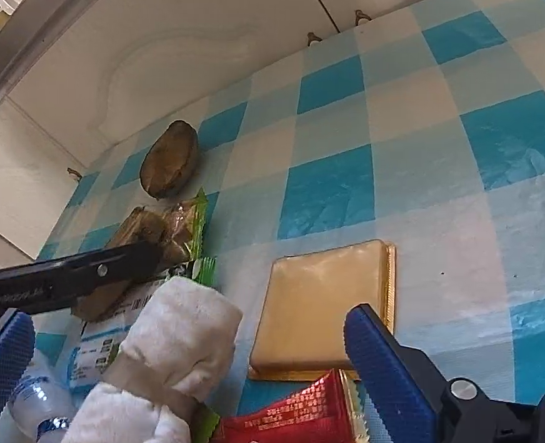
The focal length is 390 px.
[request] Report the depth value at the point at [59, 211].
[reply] 621 mm.
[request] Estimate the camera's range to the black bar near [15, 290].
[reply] 139 mm.
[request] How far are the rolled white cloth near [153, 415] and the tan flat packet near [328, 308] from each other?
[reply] 79 mm.
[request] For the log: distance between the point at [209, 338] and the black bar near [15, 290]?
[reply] 88 mm.
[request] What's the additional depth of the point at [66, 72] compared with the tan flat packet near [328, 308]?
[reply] 232 mm.
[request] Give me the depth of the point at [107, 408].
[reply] 115 mm.
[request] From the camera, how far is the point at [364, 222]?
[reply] 187 mm.
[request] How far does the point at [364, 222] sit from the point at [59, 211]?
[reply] 611 mm.
